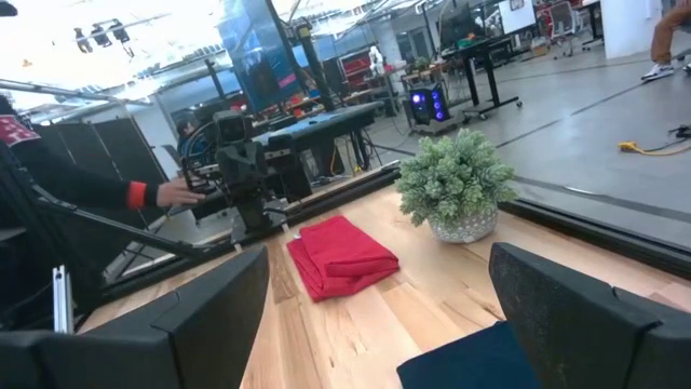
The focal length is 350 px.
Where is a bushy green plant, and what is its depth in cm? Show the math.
Pixel: (451, 187)
Opposite edges: (403, 199), (495, 156)
Size in the image = sqrt((495 - 403)^2 + (199 - 156)^2) = 102 px
Physical size: about 12.6 cm
Distance from the camera = focal length * physical size / size in the image = 350 * 12.6 / 102 = 43.2 cm
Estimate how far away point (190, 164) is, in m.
0.559
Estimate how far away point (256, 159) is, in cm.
56.1
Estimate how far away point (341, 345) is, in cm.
37.4
